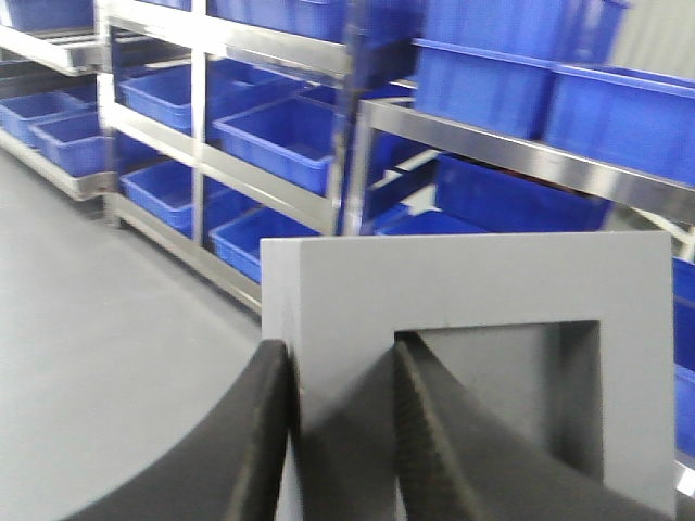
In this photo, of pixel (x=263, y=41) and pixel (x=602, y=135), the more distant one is pixel (x=263, y=41).
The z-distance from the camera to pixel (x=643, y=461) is 12.8 centimeters.
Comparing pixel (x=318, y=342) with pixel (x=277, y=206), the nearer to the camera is pixel (x=318, y=342).
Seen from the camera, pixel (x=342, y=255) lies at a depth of 11.4 centimeters.
